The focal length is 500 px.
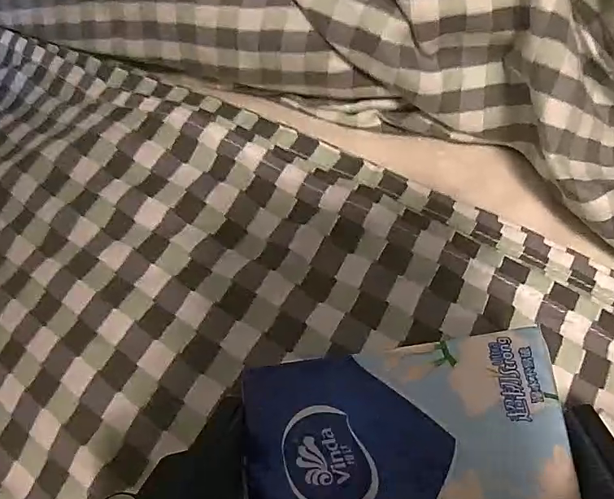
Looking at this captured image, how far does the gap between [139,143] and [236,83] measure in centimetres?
4.8

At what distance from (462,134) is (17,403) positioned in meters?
0.191

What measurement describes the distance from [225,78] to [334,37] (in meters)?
0.053

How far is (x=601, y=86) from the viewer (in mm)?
150

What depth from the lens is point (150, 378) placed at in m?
0.141

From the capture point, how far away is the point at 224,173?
0.595ft

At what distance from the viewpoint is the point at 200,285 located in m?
0.158

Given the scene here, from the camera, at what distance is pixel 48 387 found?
138mm

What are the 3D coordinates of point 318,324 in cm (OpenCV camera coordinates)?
(0.3, 2.2, 14.9)

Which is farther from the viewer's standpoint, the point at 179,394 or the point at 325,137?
the point at 325,137

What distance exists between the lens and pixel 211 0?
18.4 cm

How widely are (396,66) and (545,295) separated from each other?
0.099 metres

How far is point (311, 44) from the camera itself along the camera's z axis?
18.3cm

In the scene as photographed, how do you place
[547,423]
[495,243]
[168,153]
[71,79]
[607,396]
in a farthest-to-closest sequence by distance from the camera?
[71,79] → [168,153] → [495,243] → [607,396] → [547,423]

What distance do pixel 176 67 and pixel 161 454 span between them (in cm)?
15.9

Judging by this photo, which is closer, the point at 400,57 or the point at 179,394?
the point at 179,394

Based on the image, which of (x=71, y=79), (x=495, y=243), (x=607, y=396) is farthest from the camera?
(x=71, y=79)

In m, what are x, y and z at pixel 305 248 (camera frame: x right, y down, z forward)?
(-0.001, 0.000, 0.164)

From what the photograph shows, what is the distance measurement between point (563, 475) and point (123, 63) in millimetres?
237

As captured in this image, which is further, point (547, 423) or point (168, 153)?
point (168, 153)

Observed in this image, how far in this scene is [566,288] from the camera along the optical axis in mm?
150

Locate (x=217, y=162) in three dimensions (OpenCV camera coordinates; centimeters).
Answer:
(-3.4, -3.2, 18.4)

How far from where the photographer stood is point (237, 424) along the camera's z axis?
10.4 centimetres
